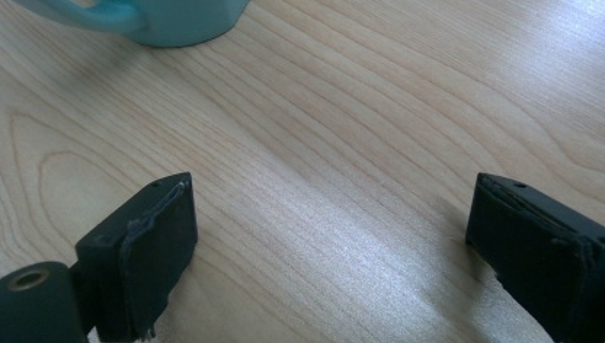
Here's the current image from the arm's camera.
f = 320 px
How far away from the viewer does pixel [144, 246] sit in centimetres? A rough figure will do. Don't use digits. six centimetres
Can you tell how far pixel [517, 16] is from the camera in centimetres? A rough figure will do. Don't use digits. fifteen centimetres
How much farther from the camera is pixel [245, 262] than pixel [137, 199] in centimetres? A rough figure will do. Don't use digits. two centimetres
